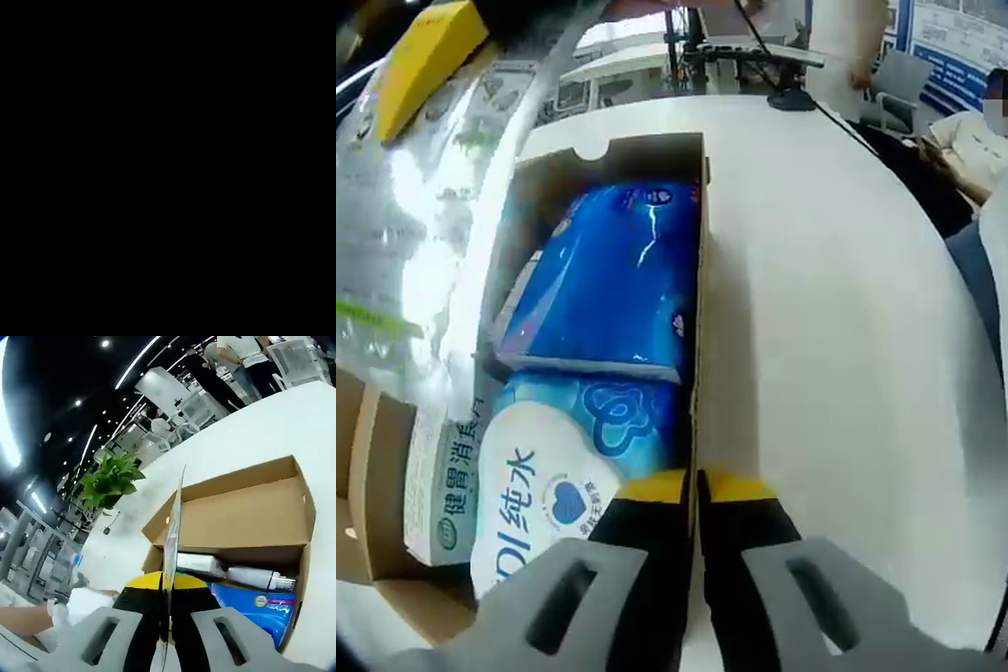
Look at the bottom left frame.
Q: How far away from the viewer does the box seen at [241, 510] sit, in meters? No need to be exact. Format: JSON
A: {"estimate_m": 0.23}
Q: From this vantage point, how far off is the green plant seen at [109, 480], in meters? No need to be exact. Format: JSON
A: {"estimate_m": 0.62}
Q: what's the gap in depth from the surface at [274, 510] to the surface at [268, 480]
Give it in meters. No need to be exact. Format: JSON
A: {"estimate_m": 0.05}
